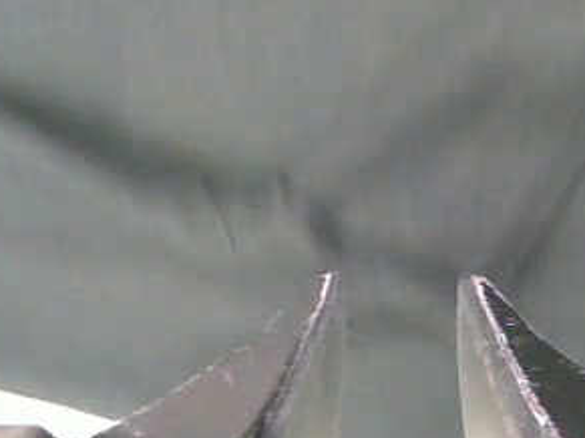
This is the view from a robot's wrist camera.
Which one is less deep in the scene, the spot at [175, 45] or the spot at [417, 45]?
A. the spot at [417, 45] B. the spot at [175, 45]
A.
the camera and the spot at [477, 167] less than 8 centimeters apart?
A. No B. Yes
A.
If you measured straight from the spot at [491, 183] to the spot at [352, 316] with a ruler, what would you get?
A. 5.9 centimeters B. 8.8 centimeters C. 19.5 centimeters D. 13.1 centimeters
A.
